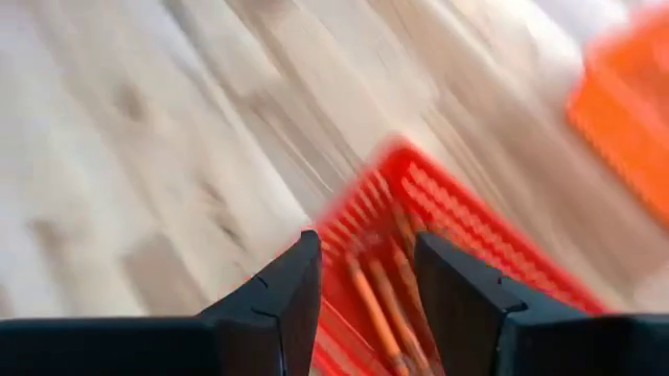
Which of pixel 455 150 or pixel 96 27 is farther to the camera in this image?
pixel 96 27

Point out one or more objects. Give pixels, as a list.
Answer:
- red basket (473, 226)

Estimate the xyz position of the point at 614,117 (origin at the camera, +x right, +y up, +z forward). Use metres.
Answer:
(0.150, 0.039, 0.184)

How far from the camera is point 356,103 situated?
0.807ft

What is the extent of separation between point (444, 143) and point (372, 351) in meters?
0.14

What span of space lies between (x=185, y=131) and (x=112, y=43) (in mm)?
110

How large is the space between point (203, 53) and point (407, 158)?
0.19 meters

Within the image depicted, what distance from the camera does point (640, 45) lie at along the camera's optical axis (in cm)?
20.8

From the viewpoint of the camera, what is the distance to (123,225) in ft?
0.81

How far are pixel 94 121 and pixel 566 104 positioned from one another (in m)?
0.35

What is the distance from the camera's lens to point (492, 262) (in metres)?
0.21

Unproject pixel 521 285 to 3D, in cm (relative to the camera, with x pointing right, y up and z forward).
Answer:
(3.7, -2.0, 7.0)

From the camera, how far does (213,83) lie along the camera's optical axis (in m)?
0.26

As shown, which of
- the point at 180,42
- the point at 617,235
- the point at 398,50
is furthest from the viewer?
the point at 180,42

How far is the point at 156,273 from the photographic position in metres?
0.24

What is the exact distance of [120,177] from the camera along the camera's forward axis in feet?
0.84

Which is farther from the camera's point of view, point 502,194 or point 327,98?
point 327,98

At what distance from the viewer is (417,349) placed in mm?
205
